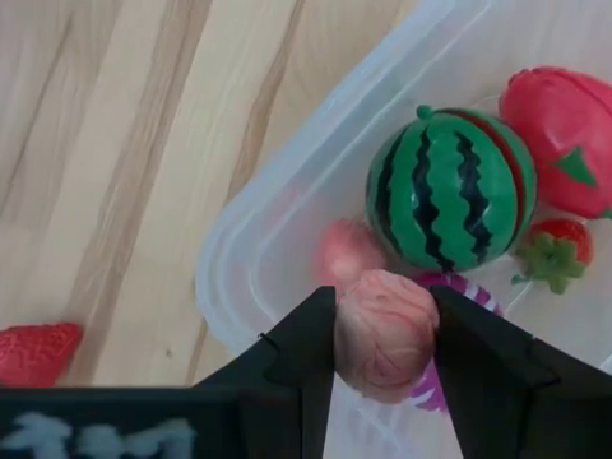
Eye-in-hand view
Which has more distance from the camera: the green striped watermelon ball at 451,174 or the small strawberry at 553,253?

the small strawberry

